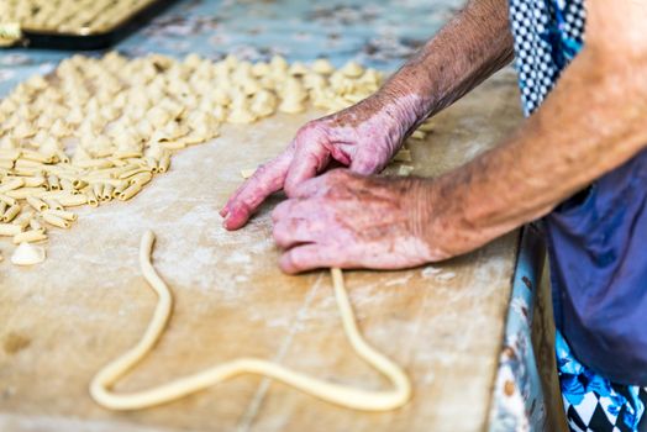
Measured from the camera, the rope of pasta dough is 38.3 in away.
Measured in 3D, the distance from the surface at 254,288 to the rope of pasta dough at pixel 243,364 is 4.8 in.
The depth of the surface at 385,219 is 41.8 in.
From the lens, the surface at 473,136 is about 53.4 in away.
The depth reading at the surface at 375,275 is 42.8 in.
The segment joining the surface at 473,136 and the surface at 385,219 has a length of 12.8 in.
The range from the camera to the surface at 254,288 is 42.7 in.
